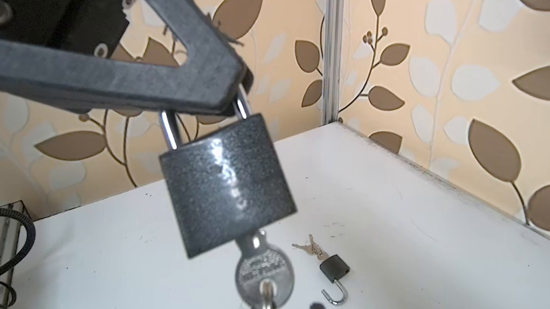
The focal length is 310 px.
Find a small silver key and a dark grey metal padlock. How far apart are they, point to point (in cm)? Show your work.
Small silver key: at (263, 271), depth ≈ 9.5 cm
Dark grey metal padlock: at (229, 190), depth ≈ 8.2 cm
Gap across the image ≈ 2.6 cm
Depth gap = 9.5 − 8.2 = 1.3 cm
Straight-line distance = √(gap across the image² + depth gap²) = √(2.6² + 1.3²) = 2.9 cm
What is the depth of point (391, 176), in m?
0.64
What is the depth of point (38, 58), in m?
0.08
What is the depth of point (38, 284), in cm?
43.7
